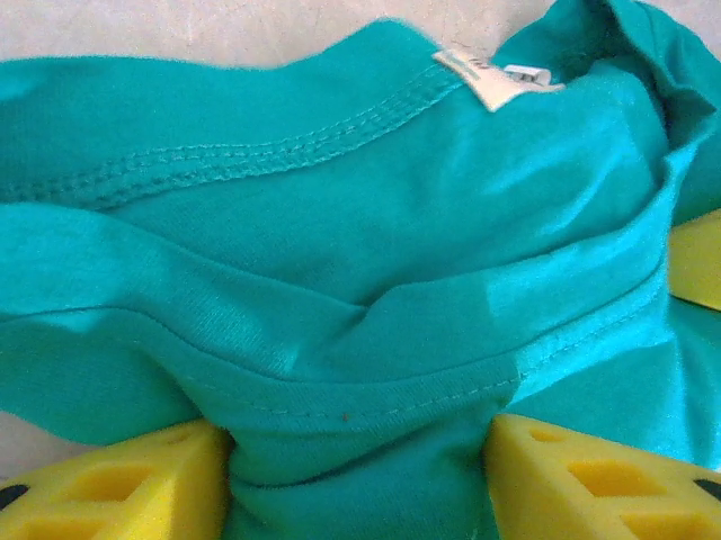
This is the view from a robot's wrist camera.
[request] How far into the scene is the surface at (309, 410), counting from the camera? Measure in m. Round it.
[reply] approx. 0.08 metres
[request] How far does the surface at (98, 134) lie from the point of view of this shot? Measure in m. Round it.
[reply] approx. 0.08 metres
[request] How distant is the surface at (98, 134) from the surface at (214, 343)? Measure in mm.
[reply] approx. 46 millimetres
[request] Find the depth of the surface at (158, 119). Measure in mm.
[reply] approx. 88 millimetres
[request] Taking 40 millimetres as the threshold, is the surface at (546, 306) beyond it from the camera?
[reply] yes
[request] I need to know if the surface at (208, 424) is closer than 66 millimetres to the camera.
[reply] no
